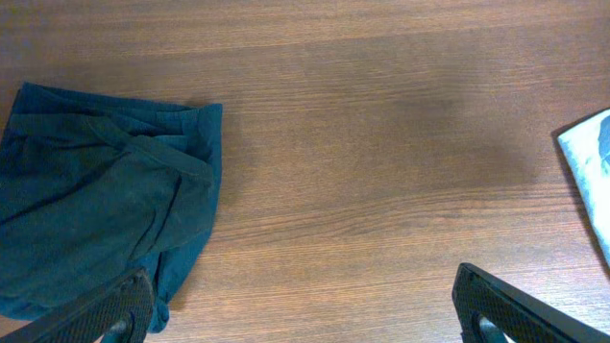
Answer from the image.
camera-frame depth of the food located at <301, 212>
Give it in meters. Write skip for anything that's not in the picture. skip
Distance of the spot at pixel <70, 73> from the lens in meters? 0.433 metres
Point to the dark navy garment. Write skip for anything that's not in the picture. <93, 209>
